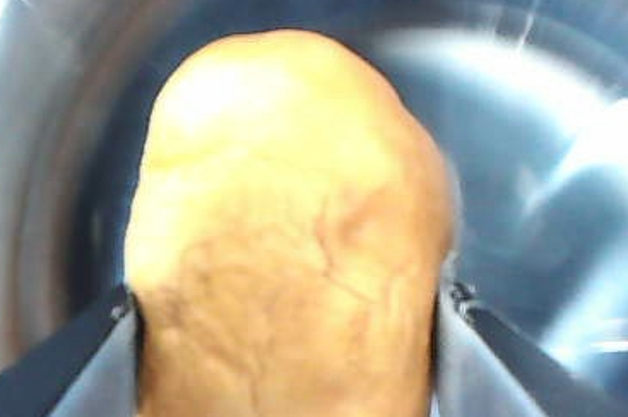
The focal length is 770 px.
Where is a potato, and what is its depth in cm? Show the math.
Pixel: (288, 231)
Endpoints: (137, 297), (433, 297)
Apparent size = 433 - 137 = 296 px
True size ≈ 4.5 cm
Distance = focal length × true size / apparent size = 770 × 4.5 / 296 = 11.7 cm
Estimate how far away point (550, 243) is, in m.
0.20
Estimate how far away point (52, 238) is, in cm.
19.5
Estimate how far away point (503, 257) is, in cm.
20.7
